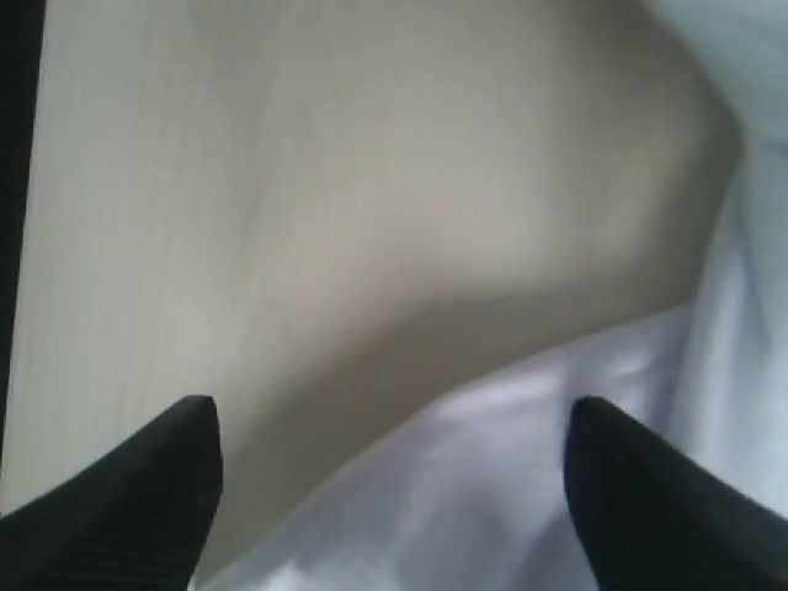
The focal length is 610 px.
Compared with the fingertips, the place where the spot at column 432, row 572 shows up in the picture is lower.
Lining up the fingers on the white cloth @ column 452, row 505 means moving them 1.4 cm to the right and 2.5 cm down.
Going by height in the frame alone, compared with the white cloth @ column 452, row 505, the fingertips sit higher.
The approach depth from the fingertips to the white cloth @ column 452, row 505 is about 0.9 cm.
